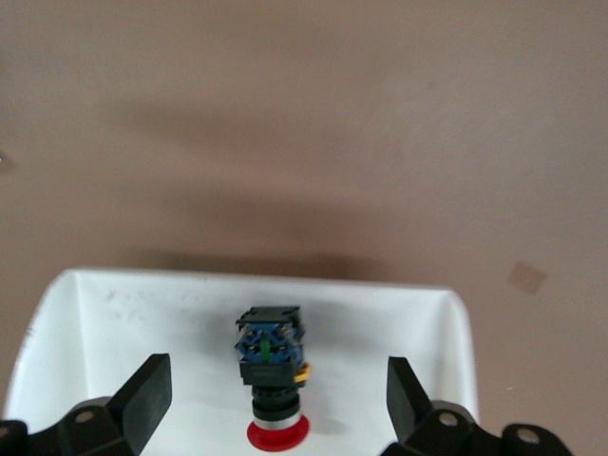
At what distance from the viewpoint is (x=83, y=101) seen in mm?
385

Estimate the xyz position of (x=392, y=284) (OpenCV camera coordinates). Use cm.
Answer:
(8.6, 5.5, 36.7)

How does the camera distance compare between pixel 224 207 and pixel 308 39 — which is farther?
pixel 224 207

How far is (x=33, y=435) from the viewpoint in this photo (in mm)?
105

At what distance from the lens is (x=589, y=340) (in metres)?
0.346

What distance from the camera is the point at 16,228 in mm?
423

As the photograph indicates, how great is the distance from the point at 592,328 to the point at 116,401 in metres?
0.403

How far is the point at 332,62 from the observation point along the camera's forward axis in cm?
34.0

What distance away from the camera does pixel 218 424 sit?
25.8cm

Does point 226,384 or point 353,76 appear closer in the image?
point 226,384

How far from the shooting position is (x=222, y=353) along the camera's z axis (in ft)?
0.816

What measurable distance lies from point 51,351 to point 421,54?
0.369 meters

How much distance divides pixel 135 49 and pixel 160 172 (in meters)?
0.124

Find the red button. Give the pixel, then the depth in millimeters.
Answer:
(273, 374), 215 millimeters

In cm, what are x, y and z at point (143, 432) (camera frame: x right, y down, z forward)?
(-5.6, 7.0, 12.5)

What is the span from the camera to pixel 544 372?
0.358 metres

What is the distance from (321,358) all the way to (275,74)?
0.260m

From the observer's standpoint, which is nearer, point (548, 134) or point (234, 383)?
point (234, 383)
